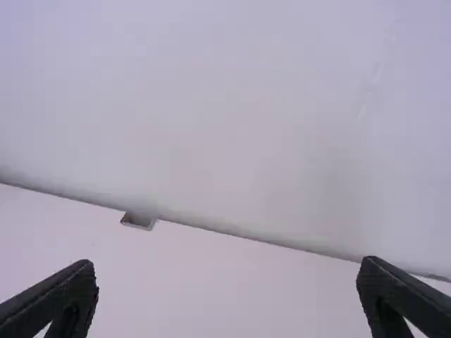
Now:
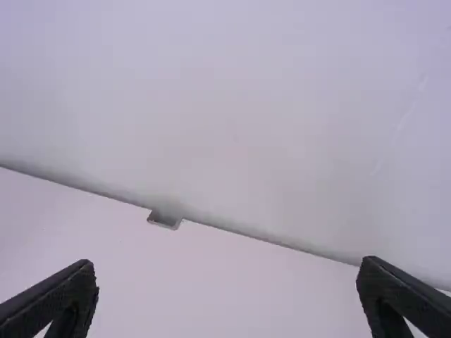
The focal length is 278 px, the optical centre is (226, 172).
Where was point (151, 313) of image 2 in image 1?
[125, 317]
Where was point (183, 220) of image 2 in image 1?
[158, 220]
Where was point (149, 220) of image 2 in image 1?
[122, 221]
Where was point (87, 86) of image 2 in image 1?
[49, 85]
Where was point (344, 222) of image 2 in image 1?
[320, 215]
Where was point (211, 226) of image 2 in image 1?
[188, 225]
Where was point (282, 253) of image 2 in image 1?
[261, 249]
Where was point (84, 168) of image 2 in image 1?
[53, 172]
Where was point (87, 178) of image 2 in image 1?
[57, 182]
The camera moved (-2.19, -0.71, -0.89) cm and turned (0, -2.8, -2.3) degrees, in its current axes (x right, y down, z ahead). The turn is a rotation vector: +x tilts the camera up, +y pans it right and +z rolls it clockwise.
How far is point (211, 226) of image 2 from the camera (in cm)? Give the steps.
In image 1: (188, 225)
Lens distortion: small
Without the rotation = (188, 225) rotated by (0, 2.8, 2.3) degrees = (200, 223)
Parallax in x = 200 - 211 = -11 px
Pixels from centre = 200 - 226 = -26 px
Depth = (focal length * move right - pixels from centre * move ahead) / parallax = (278 * (-2.19) - (-26) * (-0.89)) / (-11) = (-608.82 - 23.14) / (-11) = -631.96 / (-11) = 57.5 cm
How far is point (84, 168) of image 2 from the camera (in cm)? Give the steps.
In image 1: (53, 172)
Lens distortion: small
Without the rotation = (53, 172) rotated by (0, 2.8, 2.3) degrees = (71, 166)
Parallax in x = 71 - 84 = -13 px
Pixels from centre = 71 - 226 = -155 px
Depth = (focal length * move right - pixels from centre * move ahead) / parallax = (278 * (-2.19) - (-155) * (-0.89)) / (-13) = (-608.82 - 137.95) / (-13) = -746.77 / (-13) = 57.4 cm
